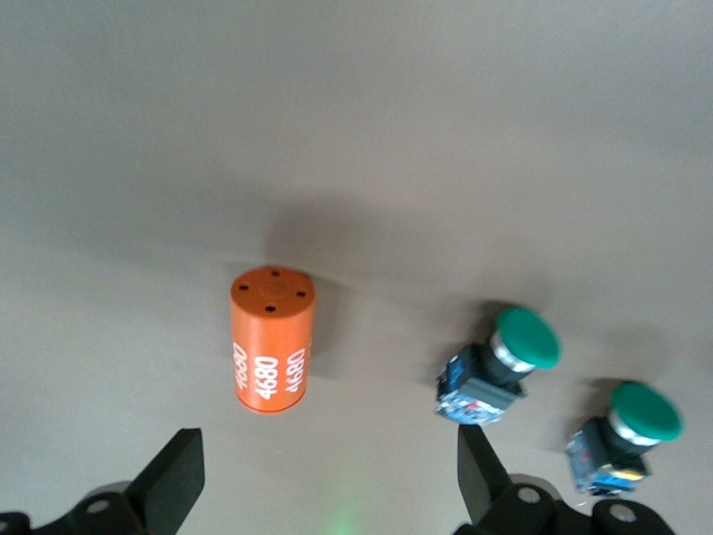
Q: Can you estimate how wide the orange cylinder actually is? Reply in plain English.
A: I'd put it at 1.7 inches.
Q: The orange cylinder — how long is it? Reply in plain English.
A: I'd guess 3.6 inches.
